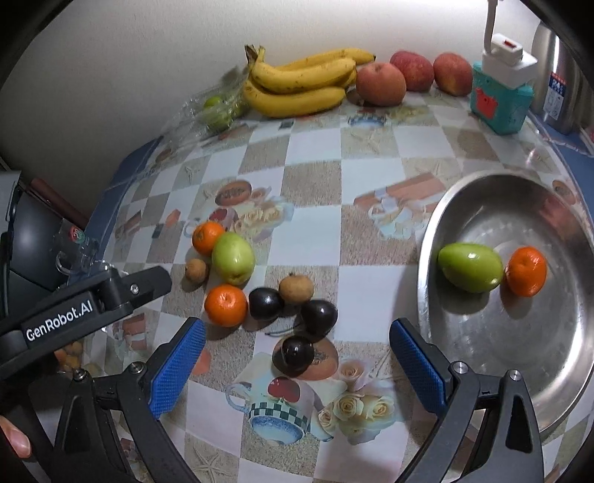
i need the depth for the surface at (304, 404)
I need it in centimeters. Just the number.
15.0
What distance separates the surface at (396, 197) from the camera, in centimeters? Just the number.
19.8
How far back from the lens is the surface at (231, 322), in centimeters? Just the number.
17.7
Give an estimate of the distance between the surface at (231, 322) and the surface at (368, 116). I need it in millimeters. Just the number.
297
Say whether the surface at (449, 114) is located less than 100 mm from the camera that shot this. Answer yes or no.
no
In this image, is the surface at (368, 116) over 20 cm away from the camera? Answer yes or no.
yes
